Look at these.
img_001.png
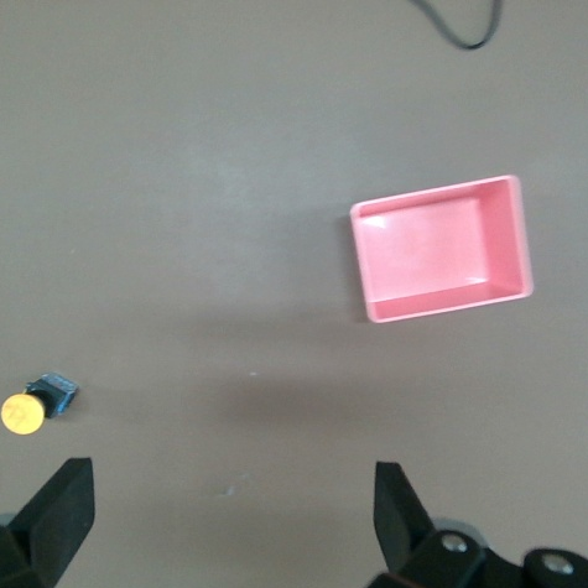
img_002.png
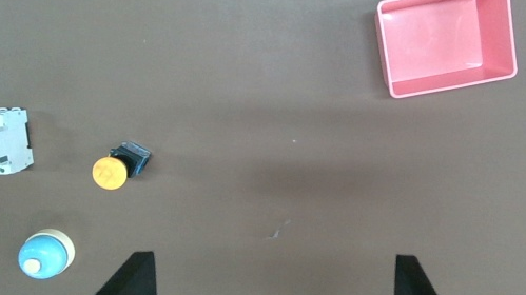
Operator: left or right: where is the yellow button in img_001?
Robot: left
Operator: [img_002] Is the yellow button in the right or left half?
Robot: left
